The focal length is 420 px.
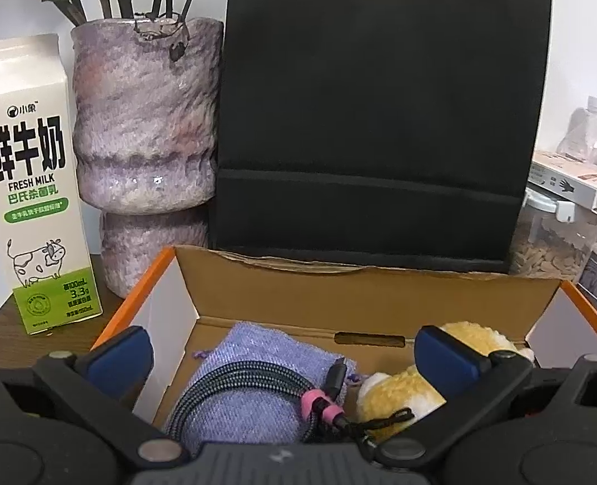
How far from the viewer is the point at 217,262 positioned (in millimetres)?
305

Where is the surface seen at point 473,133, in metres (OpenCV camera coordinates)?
(0.134, -0.082, 0.289)

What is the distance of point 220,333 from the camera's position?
1.041 ft

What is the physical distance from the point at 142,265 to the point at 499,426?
31.3cm

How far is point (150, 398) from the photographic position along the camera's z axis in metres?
0.231

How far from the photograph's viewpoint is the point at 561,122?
402mm

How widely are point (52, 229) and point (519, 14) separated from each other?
38.5 cm

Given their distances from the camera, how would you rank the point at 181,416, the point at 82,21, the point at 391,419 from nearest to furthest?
the point at 391,419
the point at 181,416
the point at 82,21

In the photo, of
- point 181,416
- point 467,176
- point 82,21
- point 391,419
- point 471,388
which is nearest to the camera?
point 471,388

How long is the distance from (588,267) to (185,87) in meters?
0.440

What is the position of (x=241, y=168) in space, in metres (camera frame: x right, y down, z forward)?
(-0.042, -0.055, 0.301)

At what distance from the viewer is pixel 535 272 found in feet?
1.136

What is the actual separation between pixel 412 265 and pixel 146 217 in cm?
21.7

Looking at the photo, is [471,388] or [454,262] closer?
[471,388]

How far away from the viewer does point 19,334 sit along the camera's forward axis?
283mm

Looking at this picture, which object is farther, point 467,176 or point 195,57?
point 467,176

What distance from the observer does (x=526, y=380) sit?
85mm

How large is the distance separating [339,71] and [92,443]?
0.275 m

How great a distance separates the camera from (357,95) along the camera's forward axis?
0.282m

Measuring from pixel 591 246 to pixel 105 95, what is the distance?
17.94 inches

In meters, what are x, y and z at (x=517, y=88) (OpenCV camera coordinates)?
(0.168, -0.115, 0.269)

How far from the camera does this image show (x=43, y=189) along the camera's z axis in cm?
25.4

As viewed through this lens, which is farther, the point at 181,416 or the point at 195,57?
the point at 195,57
